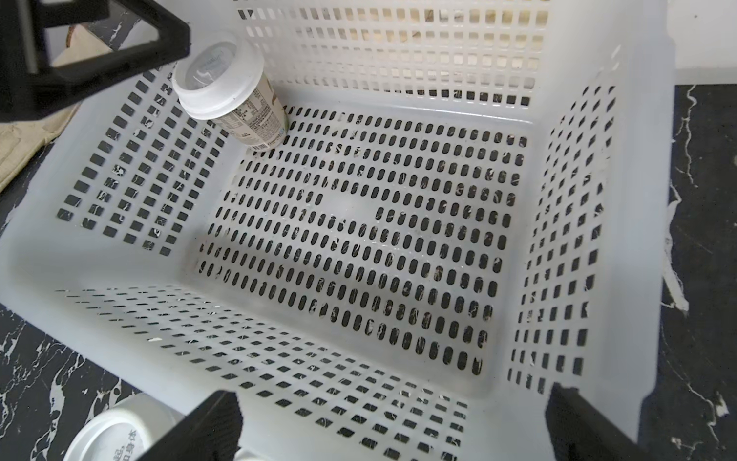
<question>Can you see the cup?</question>
<answer>Yep.</answer>
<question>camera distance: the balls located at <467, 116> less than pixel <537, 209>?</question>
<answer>Not in this picture.</answer>
<question>What's the length of the vector from pixel <487, 11> to pixel <602, 334>?</question>
<answer>19.4 centimetres.</answer>
<question>what is distance of pixel <299, 70> to the camera</question>
<answer>31.0 centimetres.</answer>
